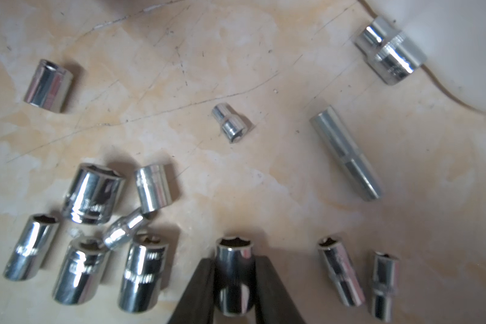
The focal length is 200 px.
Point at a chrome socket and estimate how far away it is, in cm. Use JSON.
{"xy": [148, 250], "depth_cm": 8.7}
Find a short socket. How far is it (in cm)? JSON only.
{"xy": [36, 237], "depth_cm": 9.2}
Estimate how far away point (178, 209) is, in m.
0.10
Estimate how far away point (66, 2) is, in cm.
11.2
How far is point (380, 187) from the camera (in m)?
0.10
